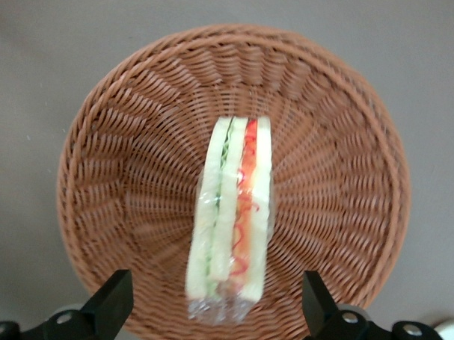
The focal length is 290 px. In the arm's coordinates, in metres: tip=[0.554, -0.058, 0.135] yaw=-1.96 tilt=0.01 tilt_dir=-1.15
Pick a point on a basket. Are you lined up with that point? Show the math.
Basket: at (104, 134)
Spot straight below the gripper: (221, 265)
Gap right in the picture ≈ -0.101 m
Gap up in the picture ≈ 0.082 m
Picture right, in the arm's axes = (cos(yaw), sin(yaw)) = (cos(-1.96), sin(-1.96)) = (-0.379, -0.925)
Picture up, in the arm's axes = (-sin(yaw), cos(yaw)) = (0.925, -0.379)
Move = gap right × picture right + gap up × picture up = -0.101 × (-0.379, -0.925) + 0.082 × (0.925, -0.379) = (0.114, 0.062) m
New position = tip + move = (0.554, -0.058) + (0.114, 0.062) = (0.668, 0.004) m
Length of the move = √(0.114² + 0.062²) = 0.130 m
Lined up (within 0.02 m)? 0.130 ≥ 0.02, so no
